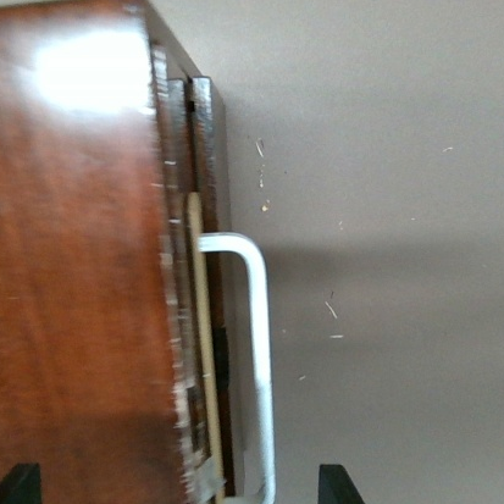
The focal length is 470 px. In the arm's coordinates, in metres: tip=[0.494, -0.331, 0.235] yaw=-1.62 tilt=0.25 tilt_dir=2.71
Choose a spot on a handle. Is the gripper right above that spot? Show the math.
Handle: at (261, 364)
Where the gripper would land: (193, 419)
Offset right in the picture ≈ 0.029 m
Offset up in the picture ≈ -0.002 m
Picture right, in the arm's axes = (cos(yaw), sin(yaw)) = (cos(-1.62), sin(-1.62)) = (-0.049, -0.999)
Picture up, in the arm's axes = (-sin(yaw), cos(yaw)) = (0.999, -0.049)
Move = offset right × picture right + offset up × picture up = 0.029 × (-0.049, -0.999) + (-0.002) × (0.999, -0.049) = (-0.003, -0.029) m
Goal = tip + move = (0.494, -0.331) + (-0.003, -0.029) = (0.491, -0.360) m
Length of the move = √((-0.003)² + (-0.029)²) = 0.029 m
Lined up (within 0.02 m)? 0.029 ≥ 0.02, so no
